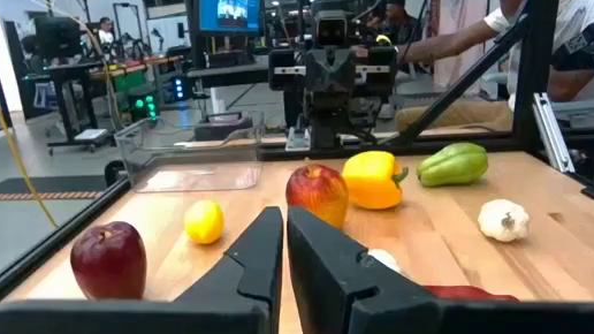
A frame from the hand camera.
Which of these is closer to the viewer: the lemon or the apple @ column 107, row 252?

The apple.

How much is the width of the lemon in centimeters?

About 4.8 cm.

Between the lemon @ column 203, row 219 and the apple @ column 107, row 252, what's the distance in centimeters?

About 14.2 cm.

